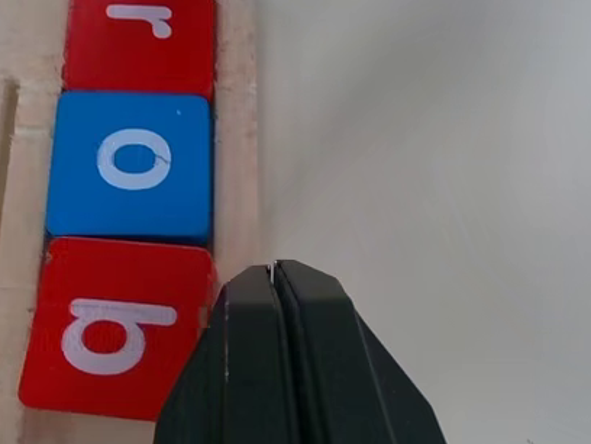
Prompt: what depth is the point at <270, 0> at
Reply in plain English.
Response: Its depth is about 144mm.

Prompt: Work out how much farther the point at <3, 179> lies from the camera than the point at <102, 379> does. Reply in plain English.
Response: Looks like 20mm.

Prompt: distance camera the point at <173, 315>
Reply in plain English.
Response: 101mm or so.

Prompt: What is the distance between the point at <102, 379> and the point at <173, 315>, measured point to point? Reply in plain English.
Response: roughly 16mm

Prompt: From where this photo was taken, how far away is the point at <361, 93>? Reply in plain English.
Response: The camera is 138mm from the point at <361, 93>.

